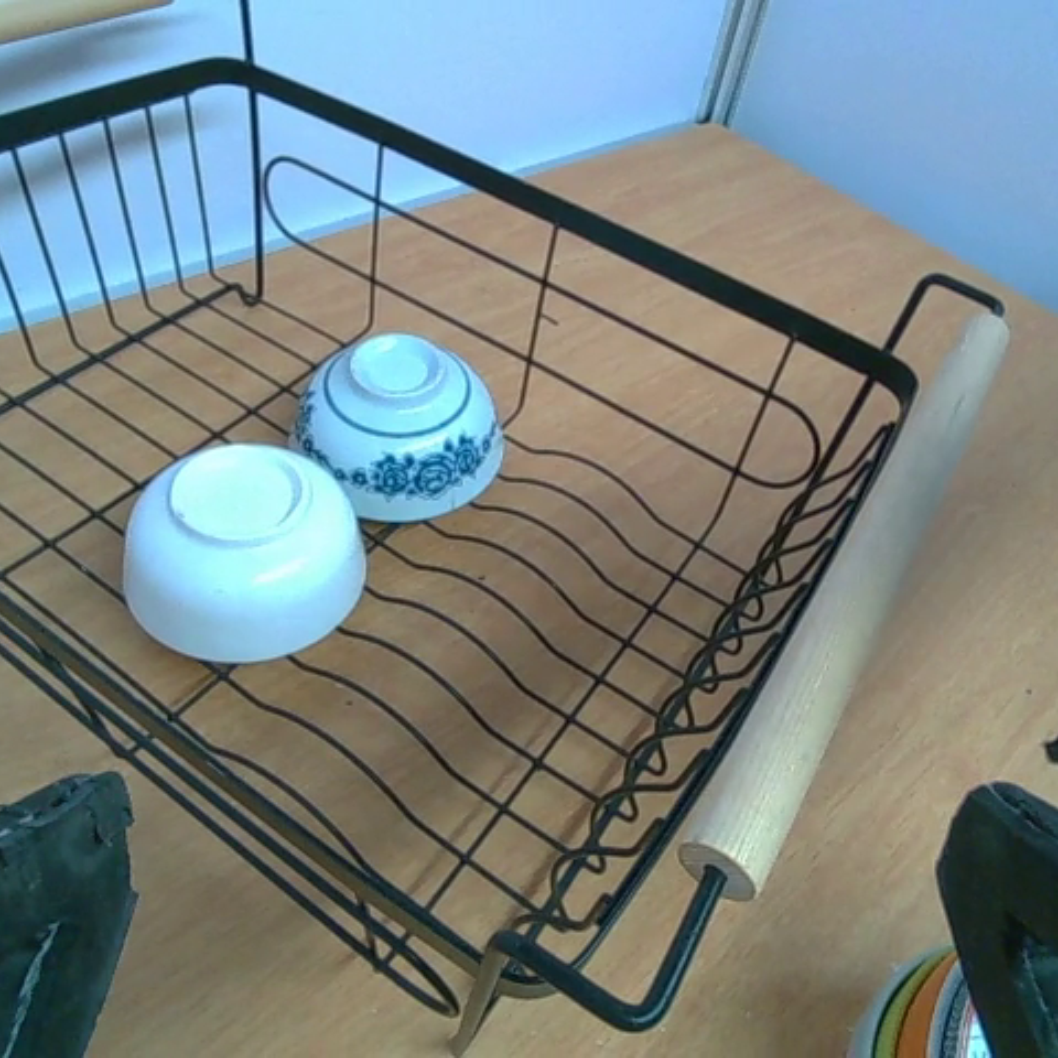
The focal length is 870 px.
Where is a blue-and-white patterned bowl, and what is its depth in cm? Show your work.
Pixel: (397, 419)
Edges: (331, 359), (471, 499)
Span in the image = √((471 − 331)² + (499 − 359)²) = 198 px
Physical span ≈ 10.5 cm
Distance from the camera = focal length × physical span ÷ span in the image = 870 × 10.5 ÷ 198 = 46.1 cm
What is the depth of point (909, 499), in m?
0.253
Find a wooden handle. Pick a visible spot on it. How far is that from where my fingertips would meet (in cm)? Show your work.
Where the fingertips would meet: pixel (536, 828), depth ≈ 9.5 cm
Wooden handle: pixel (746, 814), depth ≈ 18.1 cm
Forward = object depth − fingertip depth = 18.1 − 9.5 = 8.6 cm
Right of the fingertips ≈ 4.5 cm
Down from the fingertips ≈ 2.8 cm
Distance = √(forward² + right² + down²) = √(8.6² + 4.5² + 2.8²) = 10.1 cm
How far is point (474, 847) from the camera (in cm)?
35.7
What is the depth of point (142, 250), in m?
0.571
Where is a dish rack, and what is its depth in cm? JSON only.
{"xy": [466, 776], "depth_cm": 37.9}
